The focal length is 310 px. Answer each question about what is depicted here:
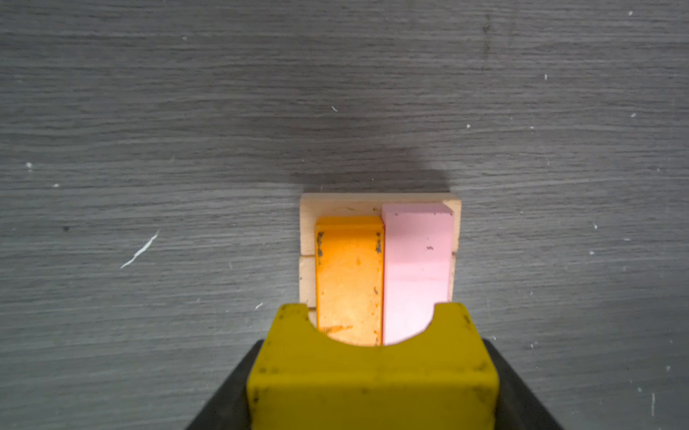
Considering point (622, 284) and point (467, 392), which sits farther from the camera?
point (622, 284)

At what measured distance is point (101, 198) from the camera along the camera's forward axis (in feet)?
0.50

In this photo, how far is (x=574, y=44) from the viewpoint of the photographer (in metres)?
0.14

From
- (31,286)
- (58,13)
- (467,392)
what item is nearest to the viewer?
(467,392)

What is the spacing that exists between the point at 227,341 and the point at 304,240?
7.3cm

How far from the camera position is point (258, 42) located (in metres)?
0.13

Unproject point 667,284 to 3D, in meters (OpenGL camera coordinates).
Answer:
(0.191, -0.039, -0.171)

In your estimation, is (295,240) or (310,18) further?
(295,240)

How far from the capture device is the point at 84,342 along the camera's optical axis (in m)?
0.17

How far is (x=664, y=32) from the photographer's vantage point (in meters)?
0.13

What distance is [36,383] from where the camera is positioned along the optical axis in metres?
0.18

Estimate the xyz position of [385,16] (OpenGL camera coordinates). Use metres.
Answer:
(0.019, 0.085, -0.132)

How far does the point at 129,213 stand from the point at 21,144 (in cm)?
5.0

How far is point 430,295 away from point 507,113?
0.09 meters

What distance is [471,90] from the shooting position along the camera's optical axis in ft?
0.46

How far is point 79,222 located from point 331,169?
11.9cm

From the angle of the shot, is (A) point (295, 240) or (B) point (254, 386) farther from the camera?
(A) point (295, 240)

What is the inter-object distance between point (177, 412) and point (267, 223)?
111mm

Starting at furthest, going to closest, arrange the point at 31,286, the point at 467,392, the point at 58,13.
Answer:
the point at 31,286 → the point at 58,13 → the point at 467,392

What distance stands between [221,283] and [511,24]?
18.5 cm

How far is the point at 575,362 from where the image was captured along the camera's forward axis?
18.3 cm

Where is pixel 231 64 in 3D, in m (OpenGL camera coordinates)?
(-0.050, 0.063, -0.137)

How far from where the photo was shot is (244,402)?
0.250ft
